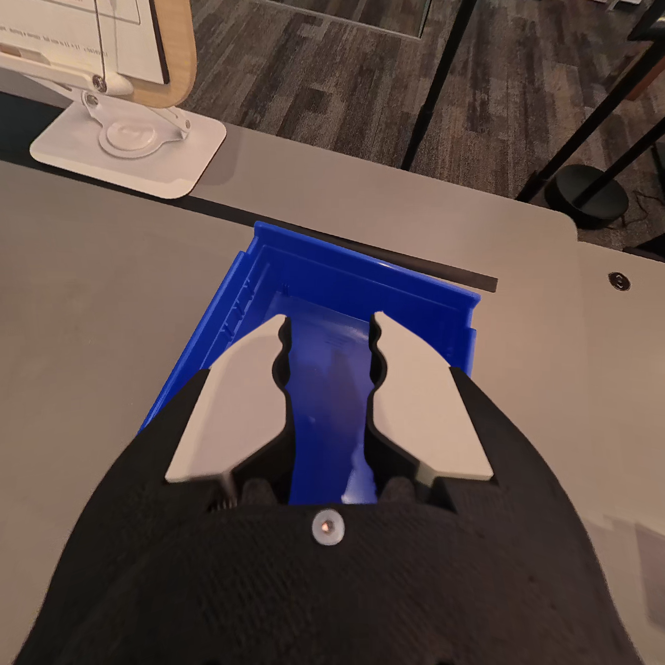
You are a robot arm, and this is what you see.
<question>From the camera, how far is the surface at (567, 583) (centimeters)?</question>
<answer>~5 centimeters.</answer>
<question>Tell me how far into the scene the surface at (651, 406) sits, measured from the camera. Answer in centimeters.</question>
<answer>~37 centimeters.</answer>
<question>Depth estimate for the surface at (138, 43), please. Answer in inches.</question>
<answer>~9 inches.</answer>
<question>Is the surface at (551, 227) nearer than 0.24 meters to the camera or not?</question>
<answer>No.</answer>
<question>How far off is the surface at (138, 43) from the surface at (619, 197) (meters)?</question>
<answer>~2.03 meters.</answer>
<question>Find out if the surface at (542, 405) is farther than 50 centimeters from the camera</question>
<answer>No.</answer>
